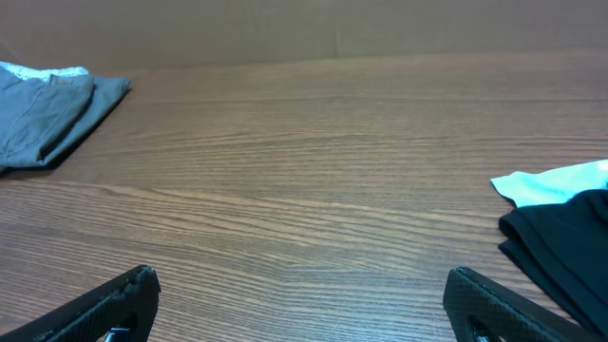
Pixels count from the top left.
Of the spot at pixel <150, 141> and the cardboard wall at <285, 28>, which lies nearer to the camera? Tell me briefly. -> The spot at pixel <150, 141> sits closer.
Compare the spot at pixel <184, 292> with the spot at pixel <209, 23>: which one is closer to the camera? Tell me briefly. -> That would be the spot at pixel <184, 292>.
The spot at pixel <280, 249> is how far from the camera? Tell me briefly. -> Around 28.4 centimeters.
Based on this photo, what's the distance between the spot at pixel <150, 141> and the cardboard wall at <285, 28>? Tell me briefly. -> Just about 32.1 centimeters.
